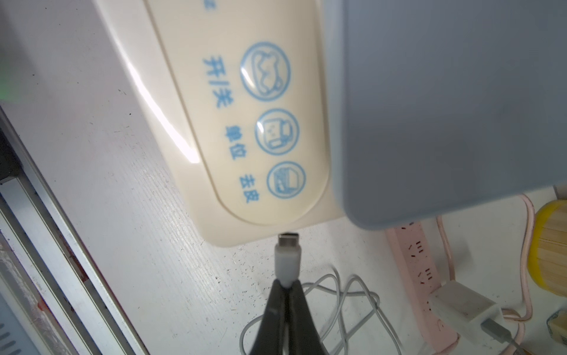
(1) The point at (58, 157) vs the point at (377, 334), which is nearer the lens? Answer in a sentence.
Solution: The point at (58, 157) is closer.
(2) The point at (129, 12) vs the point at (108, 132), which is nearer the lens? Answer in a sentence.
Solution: The point at (129, 12) is closer.
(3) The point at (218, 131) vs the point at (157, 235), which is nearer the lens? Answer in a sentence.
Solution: The point at (218, 131) is closer.
